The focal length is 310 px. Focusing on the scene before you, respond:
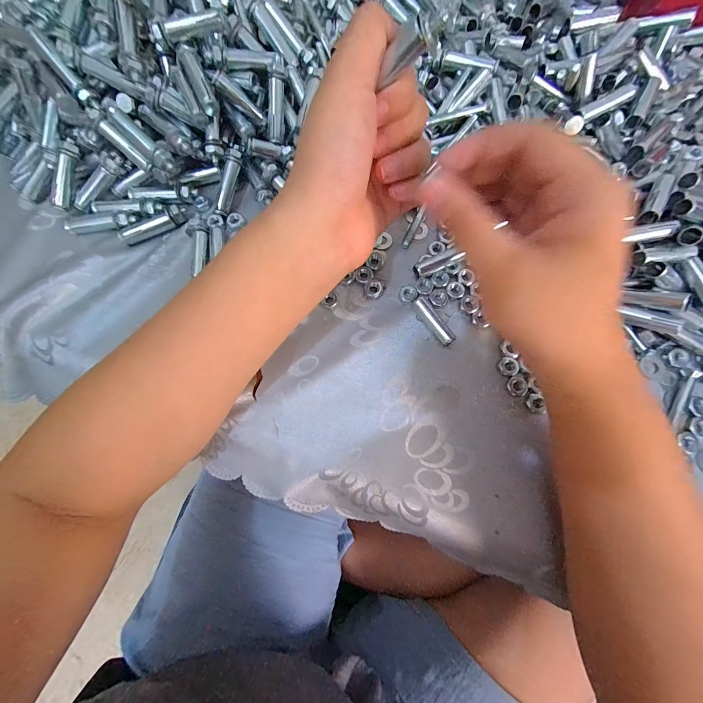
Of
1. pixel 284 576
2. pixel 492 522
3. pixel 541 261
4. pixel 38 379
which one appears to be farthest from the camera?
pixel 284 576

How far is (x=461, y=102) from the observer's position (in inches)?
9.50

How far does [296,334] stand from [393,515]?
142mm

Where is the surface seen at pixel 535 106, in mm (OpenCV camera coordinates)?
(147, -196, 245)

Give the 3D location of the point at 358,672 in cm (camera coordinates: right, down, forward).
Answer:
(0.7, 32.5, 31.1)

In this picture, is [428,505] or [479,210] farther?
[428,505]

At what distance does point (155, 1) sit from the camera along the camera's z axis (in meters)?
0.224

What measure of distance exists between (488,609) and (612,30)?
527mm

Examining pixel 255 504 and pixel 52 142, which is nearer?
pixel 52 142

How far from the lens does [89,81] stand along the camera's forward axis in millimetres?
227

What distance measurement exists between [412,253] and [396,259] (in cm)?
1.3

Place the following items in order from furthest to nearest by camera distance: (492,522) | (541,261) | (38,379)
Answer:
(38,379) > (492,522) > (541,261)

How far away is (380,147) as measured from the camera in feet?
0.532

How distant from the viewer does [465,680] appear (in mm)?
296

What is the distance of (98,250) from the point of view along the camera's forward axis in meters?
0.246

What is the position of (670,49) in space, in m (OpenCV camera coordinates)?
(0.241, -0.228, 0.233)

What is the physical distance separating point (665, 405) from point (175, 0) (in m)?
0.450

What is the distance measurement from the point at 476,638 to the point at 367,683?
0.381 ft

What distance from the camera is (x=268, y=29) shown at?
234mm

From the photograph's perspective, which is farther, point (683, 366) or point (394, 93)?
point (683, 366)

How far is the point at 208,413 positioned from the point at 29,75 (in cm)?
27.8

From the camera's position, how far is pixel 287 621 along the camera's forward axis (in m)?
0.314

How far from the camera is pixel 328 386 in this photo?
0.714ft
